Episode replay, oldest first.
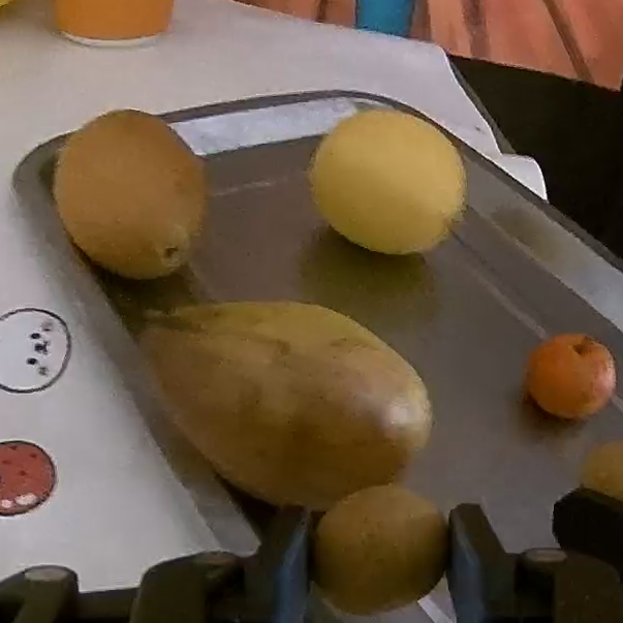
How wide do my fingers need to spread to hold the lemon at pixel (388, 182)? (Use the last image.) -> 6.0 centimetres
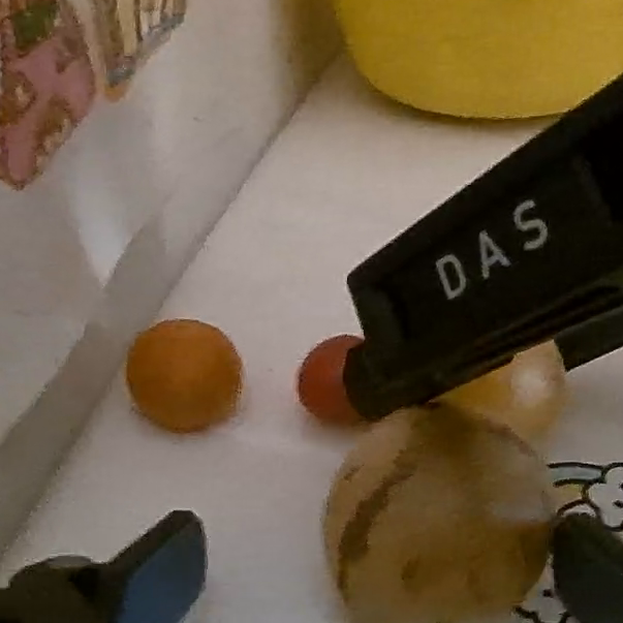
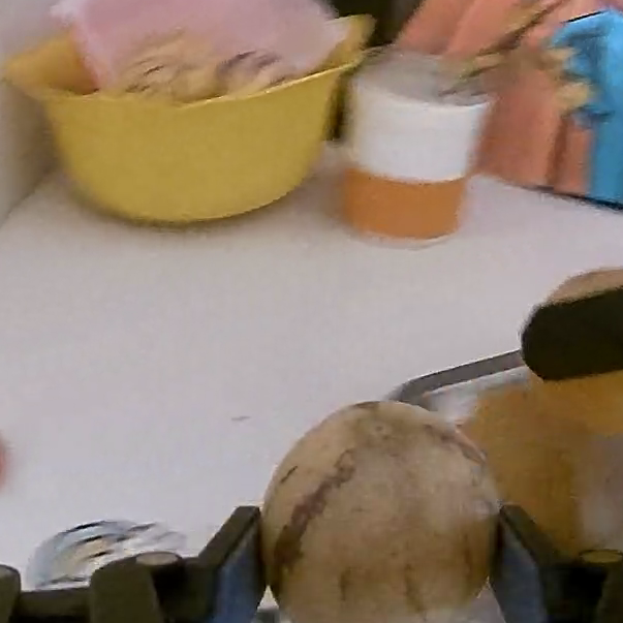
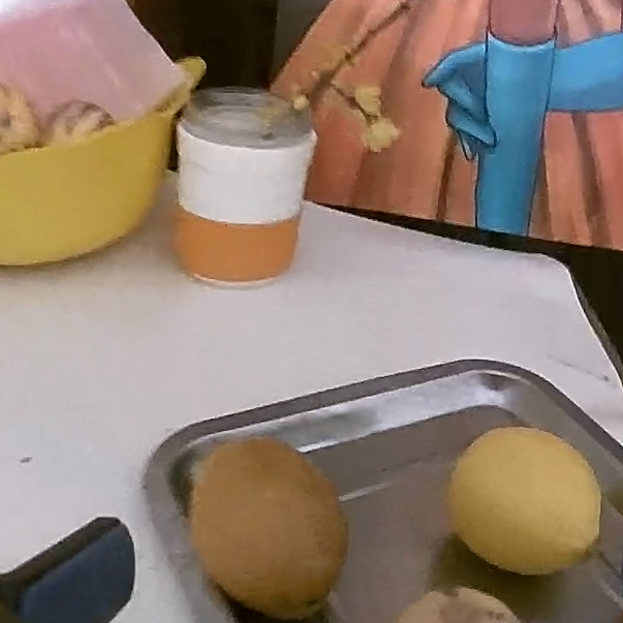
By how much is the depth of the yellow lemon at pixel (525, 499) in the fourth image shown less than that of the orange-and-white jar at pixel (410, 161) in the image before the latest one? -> 16.2 centimetres
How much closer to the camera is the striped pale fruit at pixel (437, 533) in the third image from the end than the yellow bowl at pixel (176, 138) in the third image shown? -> 24.0 centimetres
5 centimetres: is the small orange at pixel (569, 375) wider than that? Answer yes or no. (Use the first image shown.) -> no
